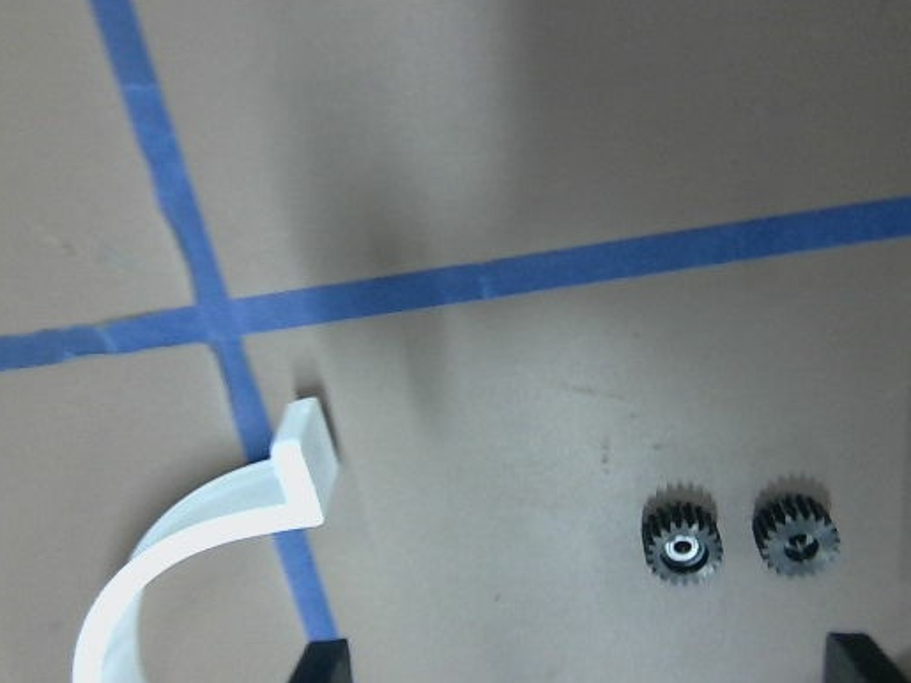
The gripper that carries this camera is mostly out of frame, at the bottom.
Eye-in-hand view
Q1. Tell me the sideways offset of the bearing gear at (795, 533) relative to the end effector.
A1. 6.2 centimetres to the right

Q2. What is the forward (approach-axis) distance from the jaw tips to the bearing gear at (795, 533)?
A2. 6.5 centimetres

